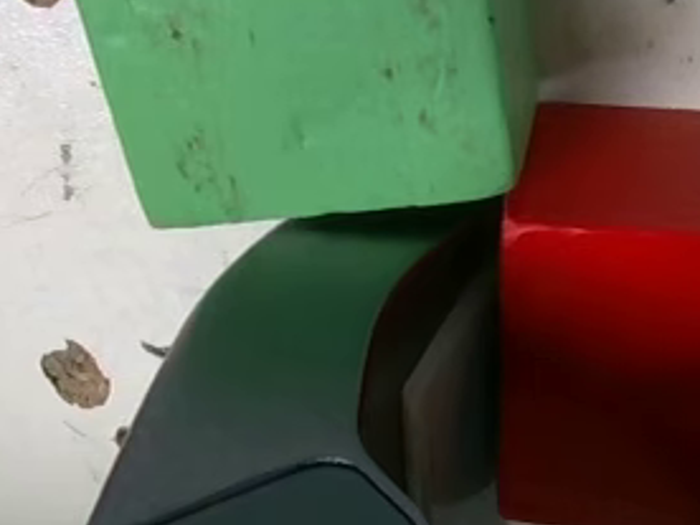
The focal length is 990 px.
> Compute the depth of the spot at pixel 74,232 in camera coordinates.
Roughly 161 millimeters
> Distance of the spot at pixel 516,323 from the lens?
Roughly 101 millimeters
> For this image, is the camera closer to the spot at pixel 277,90 or not, when compared with the spot at pixel 637,79? Write 1 for yes and 0 for no.
1
> I need to know if the spot at pixel 632,130 is closer than 200 millimeters to the camera. Write 1 for yes and 0 for no.
1
